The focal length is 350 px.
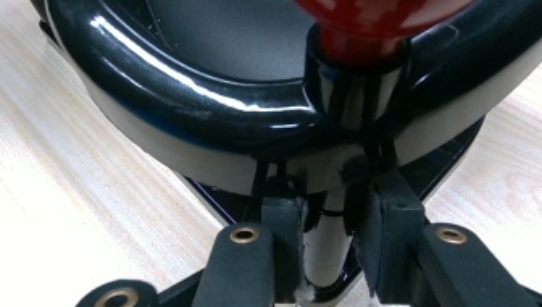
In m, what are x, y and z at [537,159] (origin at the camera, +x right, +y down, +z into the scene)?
(0.142, 0.003, 0.175)

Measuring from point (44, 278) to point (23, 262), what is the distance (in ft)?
0.046

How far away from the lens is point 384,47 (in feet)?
0.157

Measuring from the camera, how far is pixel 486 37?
5.7 centimetres

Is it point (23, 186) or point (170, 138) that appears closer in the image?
point (170, 138)

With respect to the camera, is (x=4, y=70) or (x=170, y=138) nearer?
(x=170, y=138)

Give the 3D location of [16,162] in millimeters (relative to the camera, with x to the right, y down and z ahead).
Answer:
(-134, 5, 196)

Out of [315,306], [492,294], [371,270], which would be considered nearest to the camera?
[492,294]

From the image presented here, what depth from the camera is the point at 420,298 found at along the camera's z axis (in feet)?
0.224

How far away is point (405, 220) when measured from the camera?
0.231ft

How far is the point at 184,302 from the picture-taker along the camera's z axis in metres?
0.066

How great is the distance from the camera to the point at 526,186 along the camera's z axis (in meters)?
0.166

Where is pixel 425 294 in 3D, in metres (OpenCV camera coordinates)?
(0.031, 0.028, 0.067)

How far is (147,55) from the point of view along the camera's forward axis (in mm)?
67

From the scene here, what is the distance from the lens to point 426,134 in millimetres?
65

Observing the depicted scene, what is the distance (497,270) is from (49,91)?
0.253 metres

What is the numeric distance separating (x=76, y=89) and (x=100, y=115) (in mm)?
31

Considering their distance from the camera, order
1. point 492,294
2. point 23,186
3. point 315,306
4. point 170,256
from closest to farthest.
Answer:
1. point 492,294
2. point 315,306
3. point 170,256
4. point 23,186

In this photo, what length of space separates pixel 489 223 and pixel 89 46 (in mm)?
170

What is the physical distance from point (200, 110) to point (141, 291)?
0.033 meters

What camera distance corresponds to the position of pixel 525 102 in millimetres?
199

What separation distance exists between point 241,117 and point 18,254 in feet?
0.513

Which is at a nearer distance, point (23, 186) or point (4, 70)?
point (23, 186)
